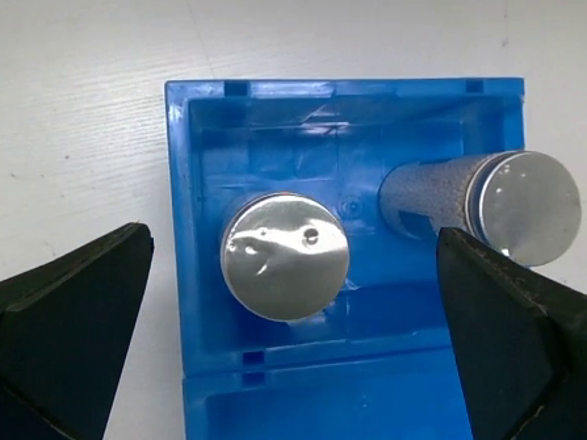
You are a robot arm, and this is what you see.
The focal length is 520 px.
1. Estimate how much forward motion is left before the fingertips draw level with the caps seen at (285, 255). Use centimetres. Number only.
3.9
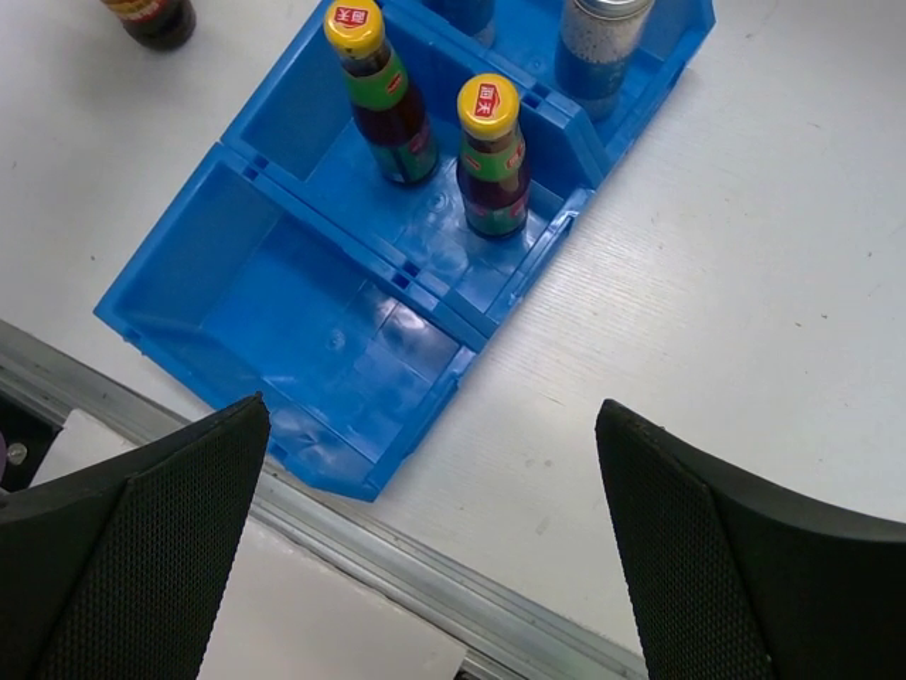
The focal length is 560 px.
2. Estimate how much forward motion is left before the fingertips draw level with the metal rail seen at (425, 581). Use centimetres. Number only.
6.0
